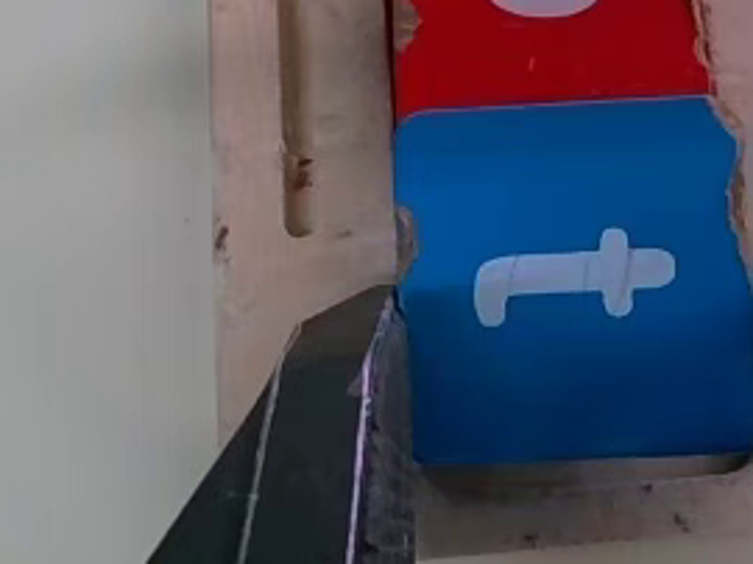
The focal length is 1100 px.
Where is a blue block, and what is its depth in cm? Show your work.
Location: (606, 344)
Edges: (568, 104), (587, 455)
Span in pixels = √((587 - 568)² + (455 - 104)²) = 352 px
True span ≈ 3.2 cm
Distance from the camera = focal length × true span / span in pixels = 1100 × 3.2 / 352 = 10.0 cm
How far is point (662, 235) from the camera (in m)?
0.094
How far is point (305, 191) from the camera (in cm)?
11.1
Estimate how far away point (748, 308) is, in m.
0.093
